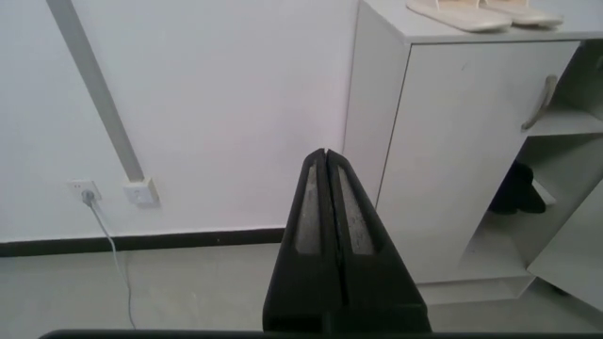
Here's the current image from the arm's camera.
(1) How far is the point at x=454, y=233 from me, looking through this camera? Use centimeters. Just the number.
Solution: 74.9
(2) What's the depth to the point at x=134, y=305? Use centimeters. Just the number.
Solution: 97.1
(3) How far is the point at x=142, y=224 located from the point at x=593, y=190? Use centimeters. Just the number.
Solution: 127.1
(4) For this image, determine the depth of the point at x=390, y=30. Use centimeters. Just the number.
Solution: 49.7
(5) Am I right that the point at x=593, y=190 is closer to the camera than the point at x=529, y=295, or not?
Solution: yes
(6) How far into the scene is the point at x=142, y=224, counting from the camera? Use centimeters. Just the number.
Solution: 103.7
(7) What's the range from the camera to the point at x=489, y=277? Use centimeters. Just the number.
Solution: 91.5
(8) For the log: distance between the point at x=134, y=305 and the point at x=489, y=277? Use centimeters. Just the number.
Solution: 110.8
